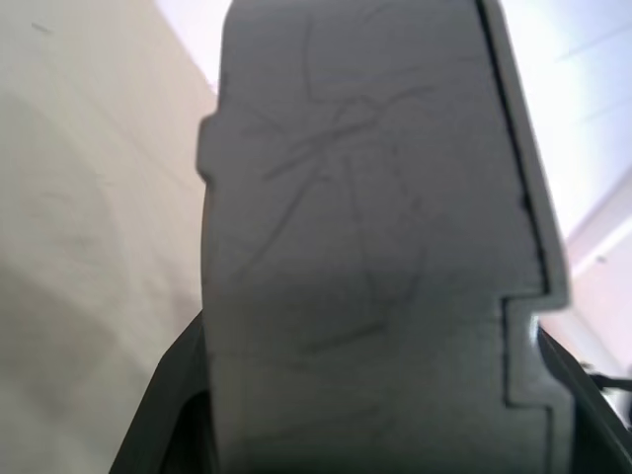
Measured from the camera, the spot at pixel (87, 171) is 19.6 centimeters away.
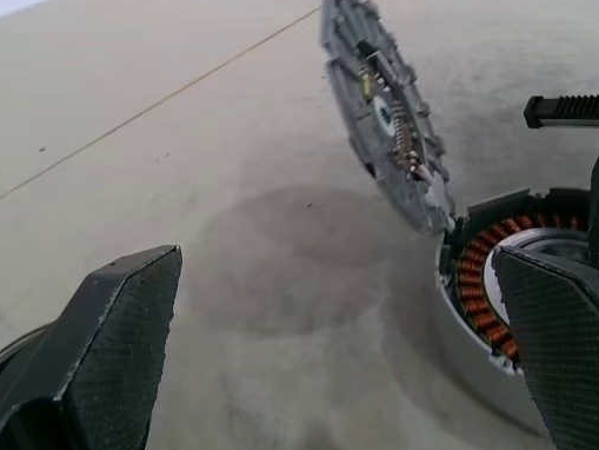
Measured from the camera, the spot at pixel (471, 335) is 14.0 centimeters away.
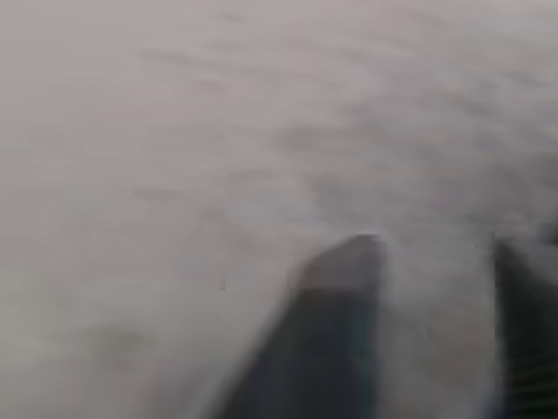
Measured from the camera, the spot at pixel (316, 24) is 30.6 centimeters away.
